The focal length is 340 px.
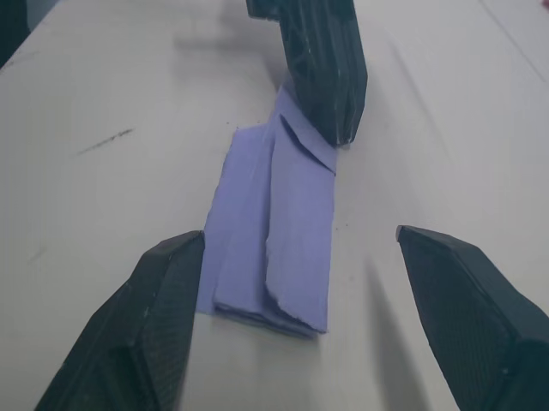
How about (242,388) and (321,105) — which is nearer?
(242,388)

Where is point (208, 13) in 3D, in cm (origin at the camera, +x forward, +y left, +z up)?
(18.3, 3.6, 10.5)

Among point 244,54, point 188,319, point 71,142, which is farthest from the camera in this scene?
point 244,54

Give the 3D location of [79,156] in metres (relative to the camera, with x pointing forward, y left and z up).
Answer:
(0.111, 0.065, 0.016)

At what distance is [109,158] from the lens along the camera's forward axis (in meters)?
0.12

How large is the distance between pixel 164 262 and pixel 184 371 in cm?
3.0

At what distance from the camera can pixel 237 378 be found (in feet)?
0.29

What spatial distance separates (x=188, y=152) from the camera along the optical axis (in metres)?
0.13

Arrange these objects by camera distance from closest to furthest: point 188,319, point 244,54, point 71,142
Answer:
1. point 188,319
2. point 71,142
3. point 244,54

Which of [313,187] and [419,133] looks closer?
[313,187]

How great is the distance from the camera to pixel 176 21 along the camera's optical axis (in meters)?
0.17

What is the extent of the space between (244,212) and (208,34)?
0.11 meters

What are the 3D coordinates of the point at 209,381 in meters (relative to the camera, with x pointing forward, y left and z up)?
(0.087, 0.017, -0.047)

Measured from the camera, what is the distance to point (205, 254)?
0.339 ft

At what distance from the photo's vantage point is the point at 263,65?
17.4 centimetres

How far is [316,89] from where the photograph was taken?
136 mm

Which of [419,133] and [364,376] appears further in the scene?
[419,133]

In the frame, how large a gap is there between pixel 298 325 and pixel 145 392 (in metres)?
0.05

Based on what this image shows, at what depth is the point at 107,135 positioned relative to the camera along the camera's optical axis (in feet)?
0.39

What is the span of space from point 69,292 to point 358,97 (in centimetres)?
12.4

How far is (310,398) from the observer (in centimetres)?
9.4

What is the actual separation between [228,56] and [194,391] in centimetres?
14.9
